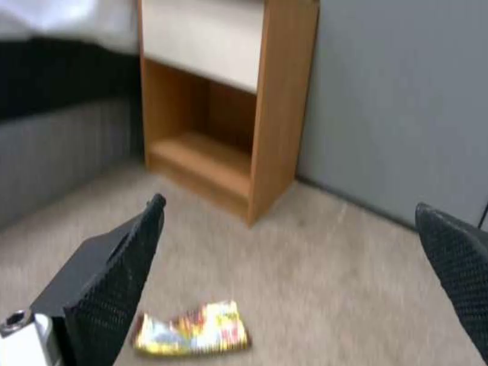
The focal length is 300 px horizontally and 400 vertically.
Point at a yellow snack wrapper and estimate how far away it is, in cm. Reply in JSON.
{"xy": [191, 329], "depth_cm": 50.5}
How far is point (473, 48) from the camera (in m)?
0.699
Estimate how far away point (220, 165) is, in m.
0.871
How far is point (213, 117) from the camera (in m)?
1.076
